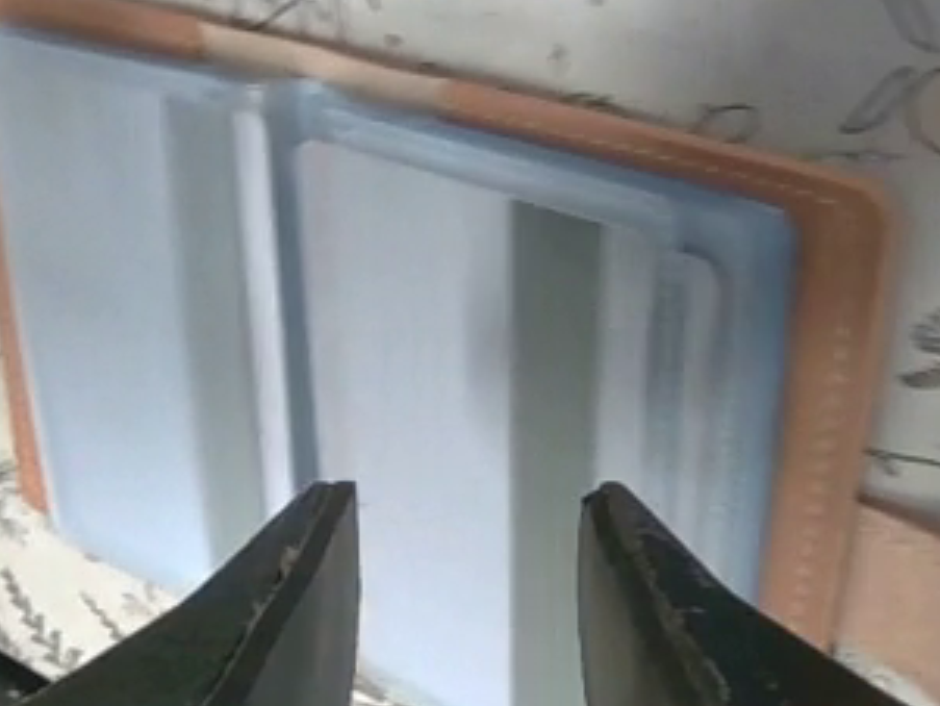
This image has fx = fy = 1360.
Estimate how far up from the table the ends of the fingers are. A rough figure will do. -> 3 centimetres
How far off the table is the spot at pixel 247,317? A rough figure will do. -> 0 centimetres
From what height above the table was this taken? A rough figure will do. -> 13 centimetres
